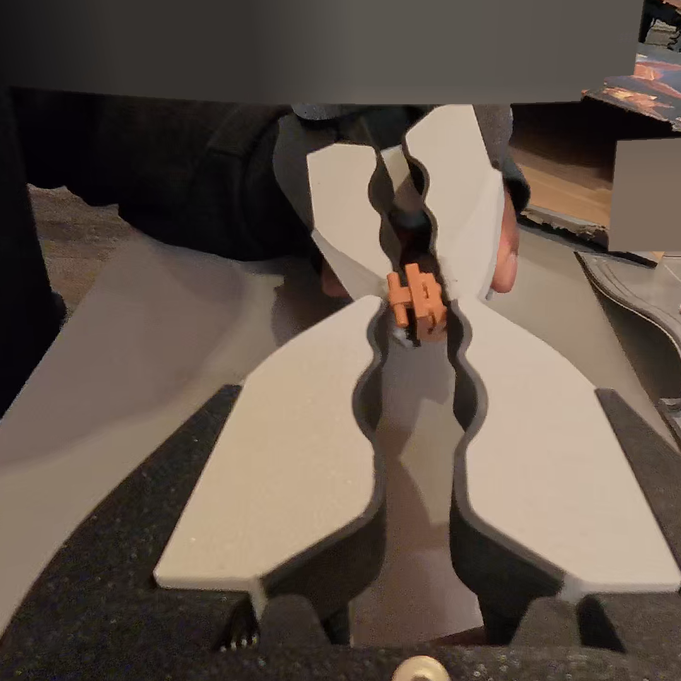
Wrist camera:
The distance from the camera to point (456, 228) is 15.0 centimetres.
From the look of it, point (241, 330) is 29.4 centimetres from the camera.
From the viewpoint of this photo, point (460, 543) is 7.3 centimetres away.
In this photo, of point (173, 444) and point (444, 142), the more distant one is point (444, 142).
From the lens, point (665, 475) is about 7.1 centimetres away.
From the viewpoint of this photo, point (491, 523) is 6.8 centimetres away.
